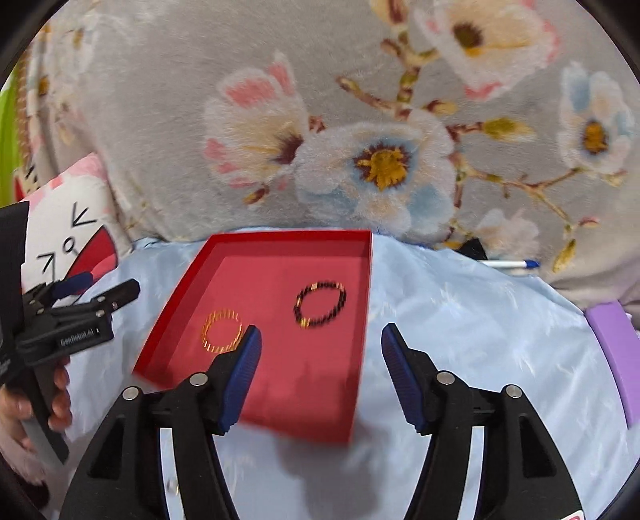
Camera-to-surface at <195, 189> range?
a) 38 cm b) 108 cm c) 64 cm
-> a
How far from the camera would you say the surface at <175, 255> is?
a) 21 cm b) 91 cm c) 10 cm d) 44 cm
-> d
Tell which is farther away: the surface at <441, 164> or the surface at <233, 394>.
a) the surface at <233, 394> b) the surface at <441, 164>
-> b
